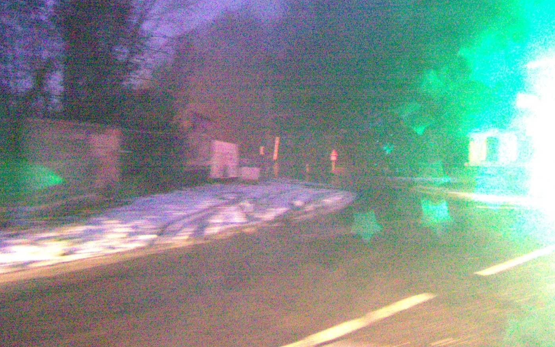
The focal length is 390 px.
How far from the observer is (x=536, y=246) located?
7024 mm

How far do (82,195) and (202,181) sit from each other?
7210 mm

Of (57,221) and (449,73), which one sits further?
(449,73)

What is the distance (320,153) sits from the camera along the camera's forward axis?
4788cm

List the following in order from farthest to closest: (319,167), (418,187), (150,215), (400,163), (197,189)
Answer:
(319,167)
(400,163)
(418,187)
(197,189)
(150,215)

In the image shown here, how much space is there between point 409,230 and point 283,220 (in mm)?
2747

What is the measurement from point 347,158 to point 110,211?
43.1m

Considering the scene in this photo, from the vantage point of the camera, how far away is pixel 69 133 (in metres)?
7.58

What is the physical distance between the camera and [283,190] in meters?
15.2

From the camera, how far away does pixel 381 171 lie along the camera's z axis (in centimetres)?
4699

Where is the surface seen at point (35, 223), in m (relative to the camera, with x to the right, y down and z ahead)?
(-4.14, 0.82, 6.46)

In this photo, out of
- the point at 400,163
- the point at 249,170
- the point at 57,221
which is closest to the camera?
the point at 57,221

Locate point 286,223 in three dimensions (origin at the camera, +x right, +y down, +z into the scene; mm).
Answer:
(185, 1062, 8685)

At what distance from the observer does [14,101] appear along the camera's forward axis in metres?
12.7

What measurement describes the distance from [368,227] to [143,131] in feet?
29.3

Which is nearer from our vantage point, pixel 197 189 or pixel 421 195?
pixel 197 189

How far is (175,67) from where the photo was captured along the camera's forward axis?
2283 centimetres

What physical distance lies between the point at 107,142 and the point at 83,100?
12577 millimetres

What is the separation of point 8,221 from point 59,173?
117 centimetres

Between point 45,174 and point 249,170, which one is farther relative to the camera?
point 249,170

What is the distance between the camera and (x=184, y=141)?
13.2m

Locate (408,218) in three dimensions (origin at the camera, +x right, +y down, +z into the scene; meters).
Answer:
(3.30, 1.08, 10.20)

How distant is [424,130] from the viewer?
49.1 m
